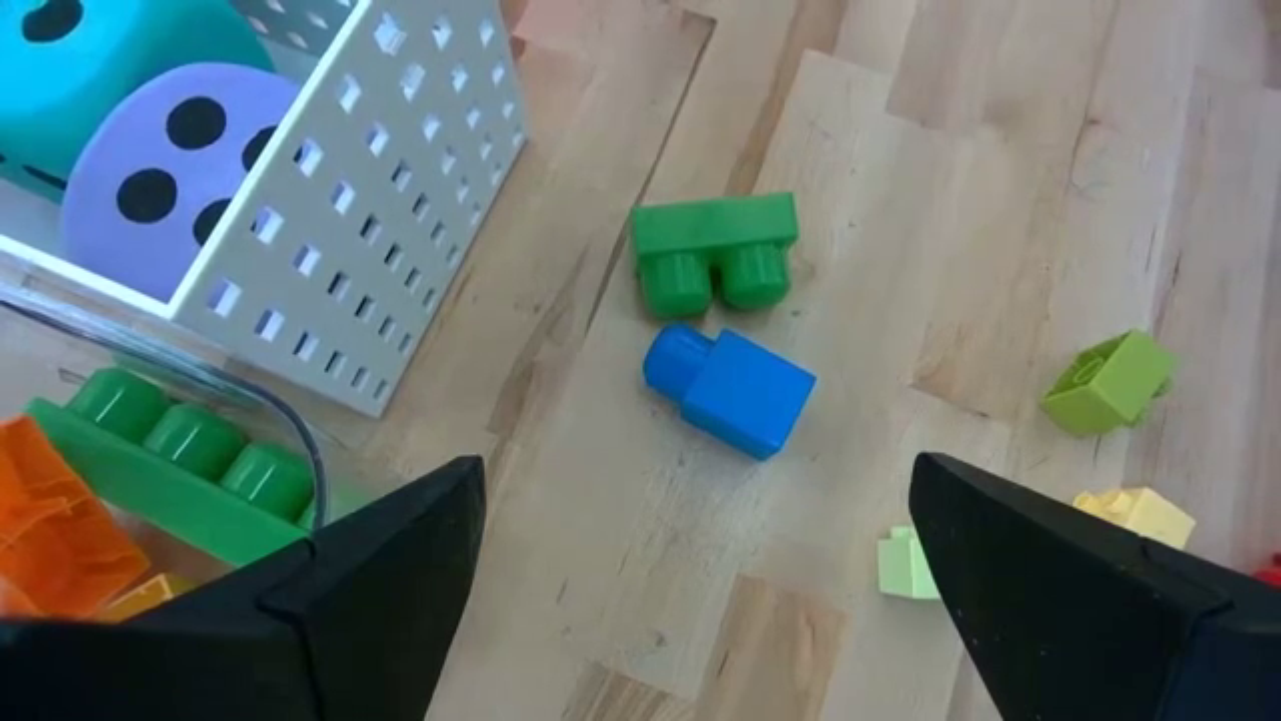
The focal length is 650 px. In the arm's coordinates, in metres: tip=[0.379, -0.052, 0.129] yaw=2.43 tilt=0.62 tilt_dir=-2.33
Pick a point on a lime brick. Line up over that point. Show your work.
Lime brick: pixel (1105, 379)
Spot straight below the gripper: (661, 516)
Gap right in the picture ≈ 0.161 m
Gap up in the picture ≈ 0.048 m
Picture right, in the arm's axes = (cos(yaw), sin(yaw)) = (cos(2.43), sin(2.43)) = (-0.757, 0.653)
Picture up, in the arm's axes = (-sin(yaw), cos(yaw)) = (-0.653, -0.757)
Move = gap right · picture right + gap up · picture up = 0.161 · (-0.757, 0.653) + 0.048 · (-0.653, -0.757) = (-0.153, 0.069) m
Target = tip + move = (0.379, -0.052) + (-0.153, 0.069) = (0.226, 0.017) m
Length of the move = √((-0.153)² + 0.069²) = 0.168 m
Lined up before the move (within 0.02 m)? 0.168 ≥ 0.02, so no
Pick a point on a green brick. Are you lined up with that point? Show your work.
Green brick: pixel (715, 251)
Spot straight below the gripper: (661, 516)
Gap right in the picture ≈ 0.020 m
Gap up in the picture ≈ 0.098 m
Picture right, in the arm's axes = (cos(yaw), sin(yaw)) = (cos(2.43), sin(2.43)) = (-0.757, 0.653)
Picture up, in the arm's axes = (-sin(yaw), cos(yaw)) = (-0.653, -0.757)
Move = gap right · picture right + gap up · picture up = 0.020 · (-0.757, 0.653) + 0.098 · (-0.653, -0.757) = (-0.079, -0.061) m
Target = tip + move = (0.379, -0.052) + (-0.079, -0.061) = (0.300, -0.113) m
Length of the move = √((-0.079)² + (-0.061)²) = 0.100 m
Lined up (within 0.02 m)? 0.100 ≥ 0.02, so no
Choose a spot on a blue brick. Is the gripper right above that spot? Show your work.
Blue brick: pixel (731, 389)
Spot straight below the gripper: (661, 516)
Gap right in the picture ≈ 0.024 m
Gap up in the picture ≈ 0.043 m
Picture right, in the arm's axes = (cos(yaw), sin(yaw)) = (cos(2.43), sin(2.43)) = (-0.757, 0.653)
Picture up, in the arm's axes = (-sin(yaw), cos(yaw)) = (-0.653, -0.757)
Move = gap right · picture right + gap up · picture up = 0.024 · (-0.757, 0.653) + 0.043 · (-0.653, -0.757) = (-0.046, -0.017) m
Target = tip + move = (0.379, -0.052) + (-0.046, -0.017) = (0.333, -0.069) m
Length of the move = √((-0.046)² + (-0.017)²) = 0.049 m
Lined up (within 0.02 m)? 0.049 ≥ 0.02, so no
